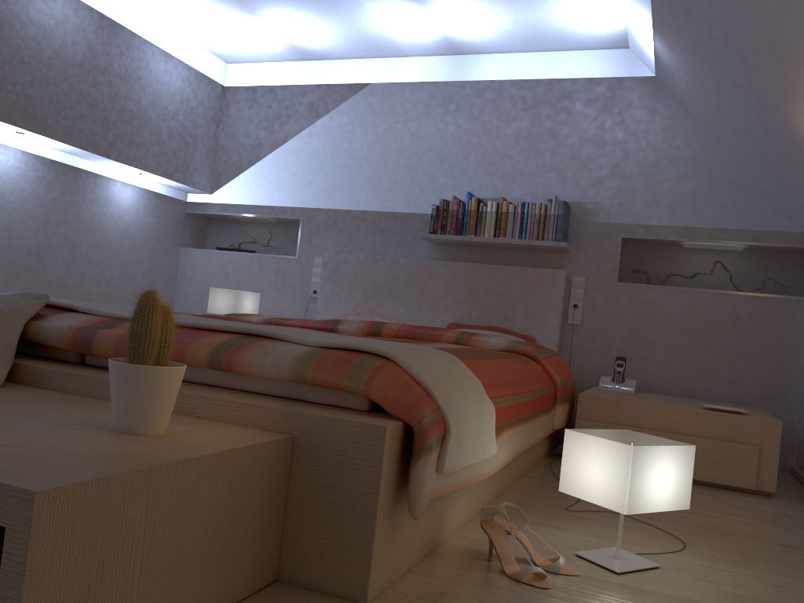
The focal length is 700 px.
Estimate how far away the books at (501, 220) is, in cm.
432.6
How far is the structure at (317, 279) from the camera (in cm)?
489.8
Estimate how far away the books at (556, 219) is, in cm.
422.1
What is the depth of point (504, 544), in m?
1.65
